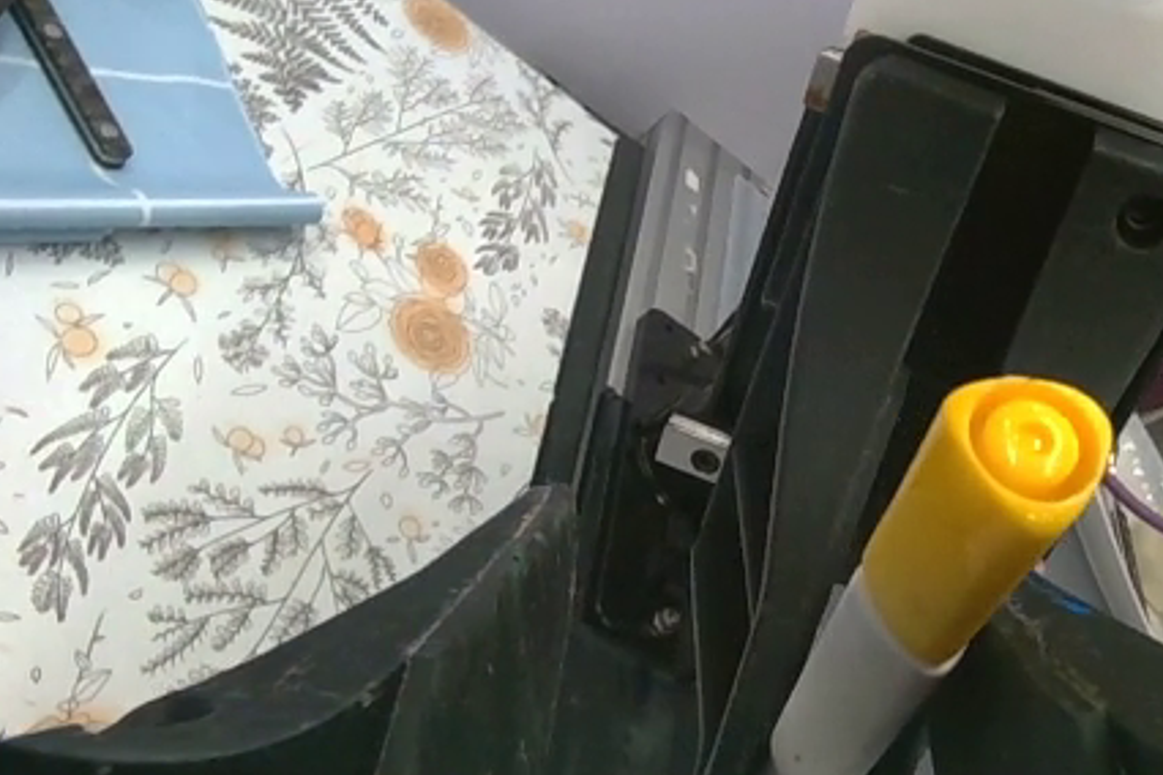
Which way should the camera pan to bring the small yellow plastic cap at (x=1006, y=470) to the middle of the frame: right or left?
right
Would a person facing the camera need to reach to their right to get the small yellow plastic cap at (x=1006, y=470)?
no
